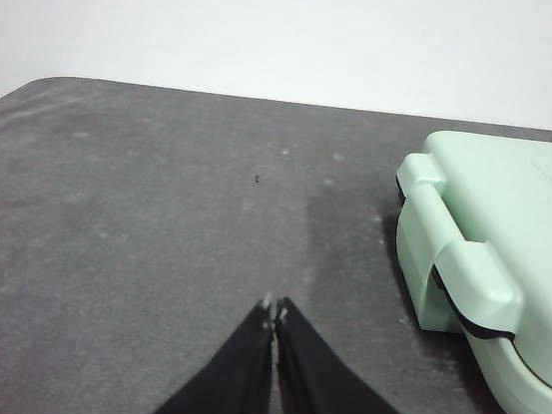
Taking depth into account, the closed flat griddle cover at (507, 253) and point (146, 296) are 0.22 meters apart.
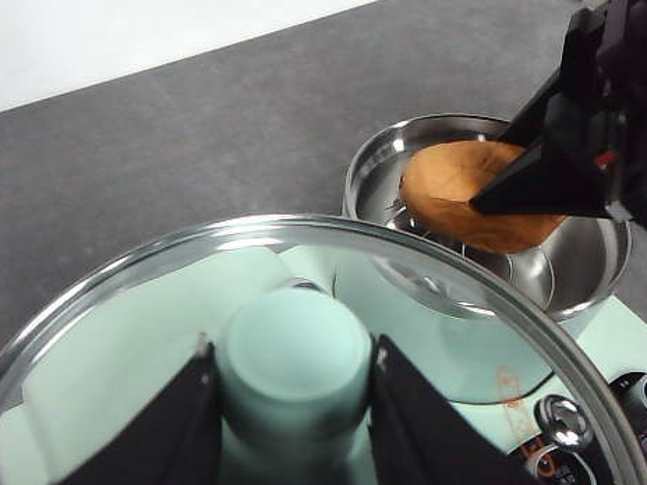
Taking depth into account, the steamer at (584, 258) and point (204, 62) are 0.46 meters apart.
